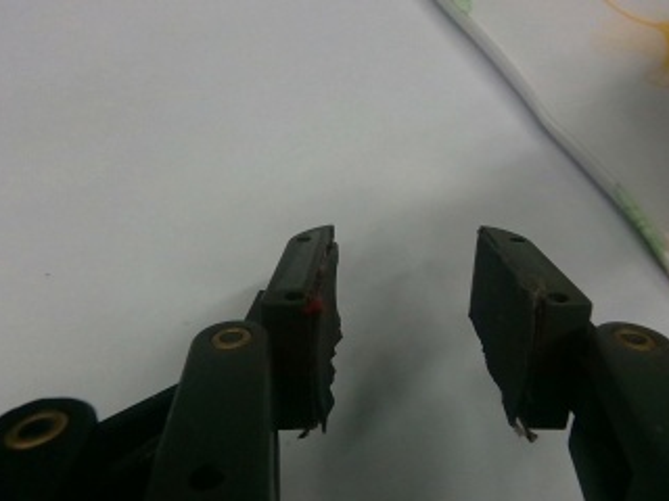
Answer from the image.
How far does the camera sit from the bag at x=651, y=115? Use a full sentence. From where the picture was taken, the bag at x=651, y=115 is about 16.0 centimeters away.
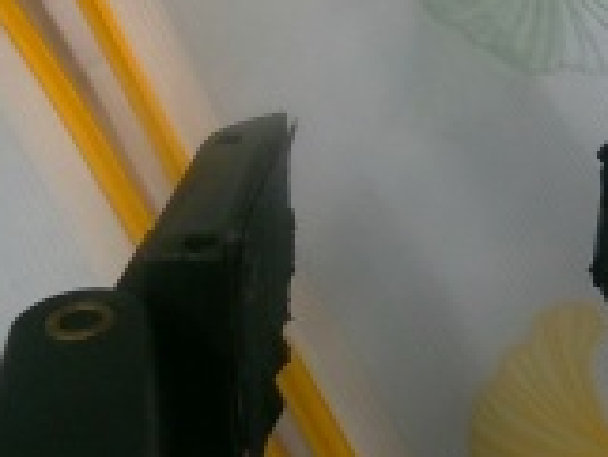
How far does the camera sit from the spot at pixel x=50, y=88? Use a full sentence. From where the picture was taken, the spot at pixel x=50, y=88 is about 16.1 centimeters away.
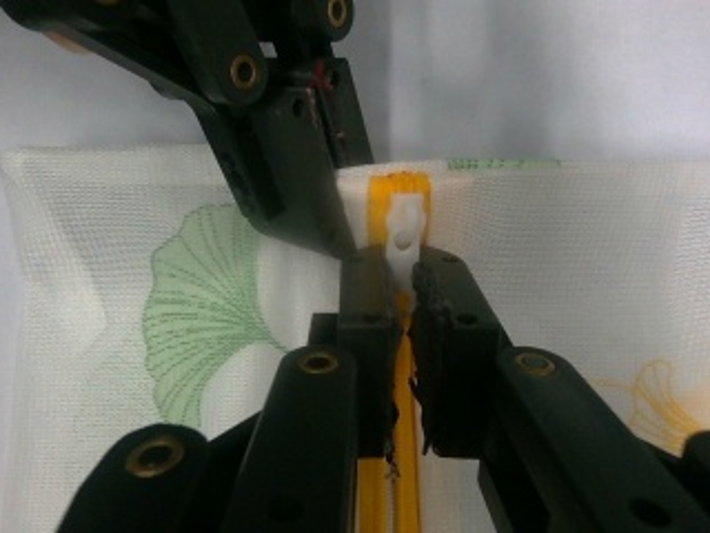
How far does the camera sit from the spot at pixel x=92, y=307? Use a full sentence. From where the picture was taken, the spot at pixel x=92, y=307 is about 11.9 centimeters away.
